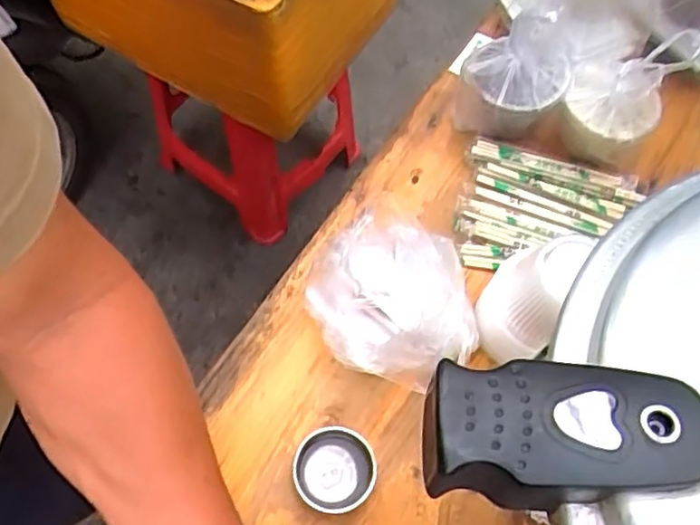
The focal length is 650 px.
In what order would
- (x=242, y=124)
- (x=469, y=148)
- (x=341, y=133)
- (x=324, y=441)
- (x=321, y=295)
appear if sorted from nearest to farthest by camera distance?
1. (x=324, y=441)
2. (x=321, y=295)
3. (x=469, y=148)
4. (x=242, y=124)
5. (x=341, y=133)

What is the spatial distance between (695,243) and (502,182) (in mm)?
464

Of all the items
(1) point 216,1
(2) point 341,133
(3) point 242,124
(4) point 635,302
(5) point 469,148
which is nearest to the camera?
(4) point 635,302

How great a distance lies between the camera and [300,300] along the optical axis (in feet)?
2.232

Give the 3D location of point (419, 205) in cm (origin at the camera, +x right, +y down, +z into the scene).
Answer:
(7.9, -6.5, 74.1)

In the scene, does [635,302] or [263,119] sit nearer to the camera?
[635,302]

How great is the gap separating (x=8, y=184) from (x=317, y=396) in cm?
42.7

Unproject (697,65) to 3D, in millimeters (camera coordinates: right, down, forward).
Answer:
(431, -244, 808)

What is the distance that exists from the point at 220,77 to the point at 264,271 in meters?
0.564

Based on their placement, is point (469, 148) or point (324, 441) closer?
point (324, 441)

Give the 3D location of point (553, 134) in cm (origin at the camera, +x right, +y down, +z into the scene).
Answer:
(23.7, -14.9, 75.9)

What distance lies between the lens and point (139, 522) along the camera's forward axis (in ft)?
1.329

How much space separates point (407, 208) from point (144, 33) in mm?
593

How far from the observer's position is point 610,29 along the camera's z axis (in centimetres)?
78.2

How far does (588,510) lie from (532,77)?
542 mm

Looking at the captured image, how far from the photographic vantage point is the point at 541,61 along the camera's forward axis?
0.712 metres

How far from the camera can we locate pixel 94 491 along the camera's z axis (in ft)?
1.308

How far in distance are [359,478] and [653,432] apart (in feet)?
1.204

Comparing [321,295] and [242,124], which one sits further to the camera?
[242,124]

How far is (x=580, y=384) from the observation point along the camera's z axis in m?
0.262

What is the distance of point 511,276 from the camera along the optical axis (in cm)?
63.3

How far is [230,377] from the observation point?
25.73 inches

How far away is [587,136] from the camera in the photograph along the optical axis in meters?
0.738
